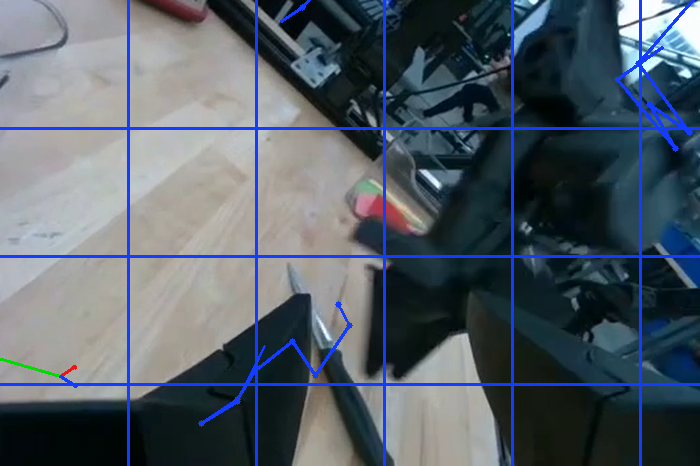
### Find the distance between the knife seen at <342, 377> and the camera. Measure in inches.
Roughly 13.4 inches.

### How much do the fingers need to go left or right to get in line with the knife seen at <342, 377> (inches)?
0.6 inches left, more or less.

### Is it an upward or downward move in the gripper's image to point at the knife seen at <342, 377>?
Go down.

